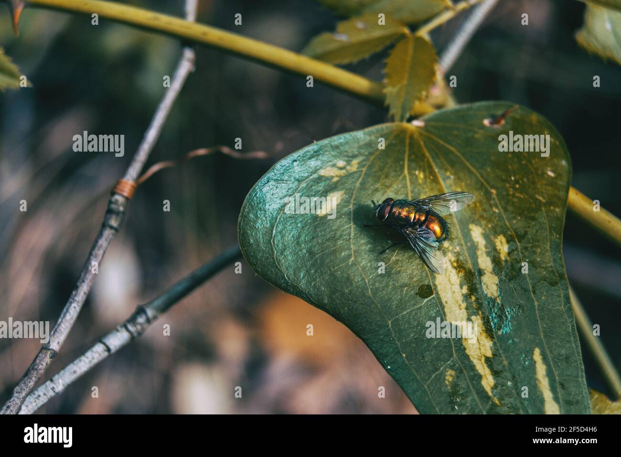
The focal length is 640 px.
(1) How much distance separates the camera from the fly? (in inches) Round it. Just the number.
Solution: 3
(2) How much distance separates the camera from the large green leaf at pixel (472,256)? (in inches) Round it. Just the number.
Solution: 3
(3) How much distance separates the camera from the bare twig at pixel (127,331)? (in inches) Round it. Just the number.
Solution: 3
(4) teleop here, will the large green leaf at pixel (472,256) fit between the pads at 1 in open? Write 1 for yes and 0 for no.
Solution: 0
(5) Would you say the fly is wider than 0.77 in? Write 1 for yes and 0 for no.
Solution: 0
